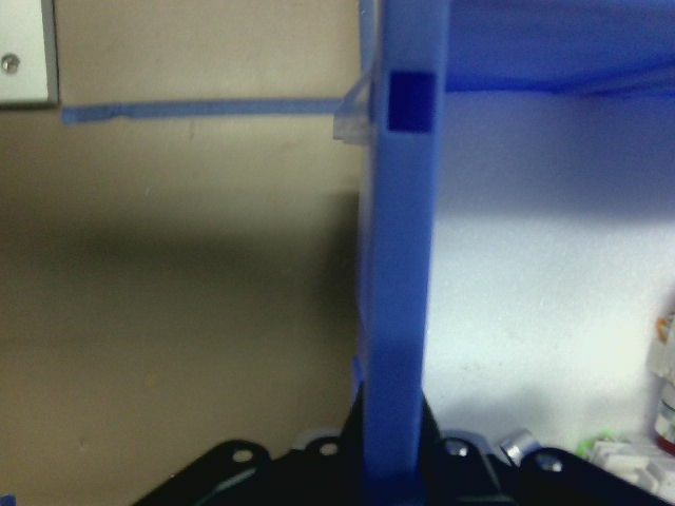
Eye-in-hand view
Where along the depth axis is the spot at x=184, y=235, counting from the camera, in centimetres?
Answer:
30 centimetres
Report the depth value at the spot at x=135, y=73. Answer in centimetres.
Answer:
29 centimetres
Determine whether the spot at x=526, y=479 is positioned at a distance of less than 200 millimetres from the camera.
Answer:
Yes
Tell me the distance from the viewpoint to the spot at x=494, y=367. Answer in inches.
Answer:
12 inches
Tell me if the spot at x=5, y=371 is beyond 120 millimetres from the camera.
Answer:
Yes
